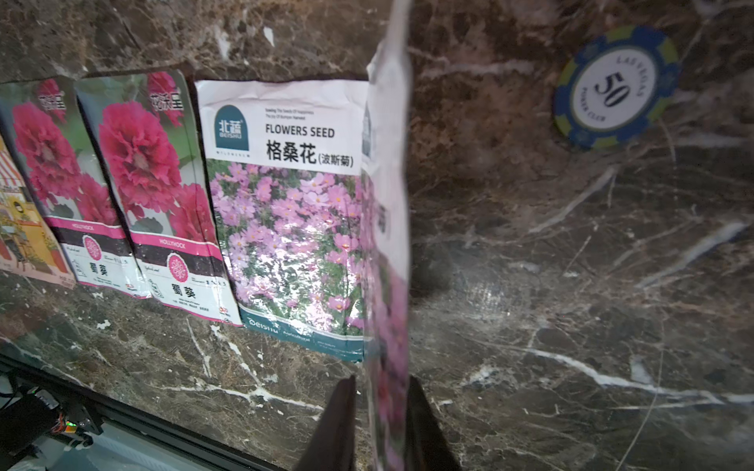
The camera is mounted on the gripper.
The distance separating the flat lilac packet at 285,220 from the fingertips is 4 in.
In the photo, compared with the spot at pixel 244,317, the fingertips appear lower.
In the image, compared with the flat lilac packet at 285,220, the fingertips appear lower.
